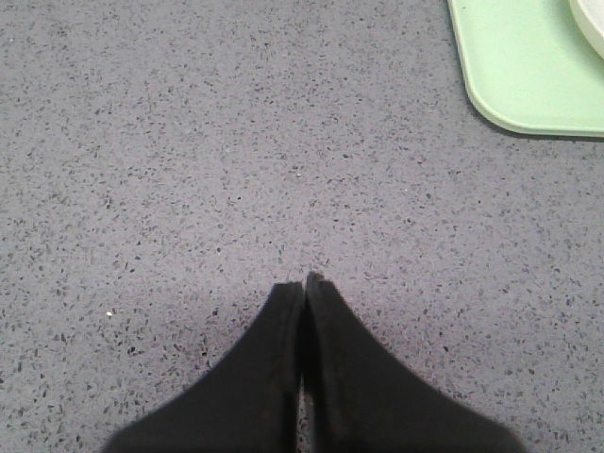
Operator: How far away from the viewer does point (70,128) sit? Use a full sentence.
Robot: Point (70,128) is at a depth of 0.270 m.
Operator: Camera-to-point (347,415) range? Use a full sentence.
Robot: In camera coordinates, point (347,415) has a depth of 0.061 m.
Operator: How do point (37,227) and point (131,83) compare, which is closer to the camera? Use a full sentence.
Robot: Of point (37,227) and point (131,83), nearest the camera position is point (37,227).
Operator: Compute the norm of the vector from point (438,102) to point (347,415). Use a full sentence.
Robot: The Euclidean distance from point (438,102) to point (347,415) measures 0.268 m.
Operator: Give me the range from the camera to point (549,91). Use a full sentence.
Robot: The depth at point (549,91) is 0.308 m.
Operator: distance from camera to point (438,102)? Use a full sentence.
Robot: The camera is separated from point (438,102) by 0.299 m.
Operator: Give me the depth of point (456,43). Use a full sentence.
Robot: Point (456,43) sits 0.325 m from the camera.
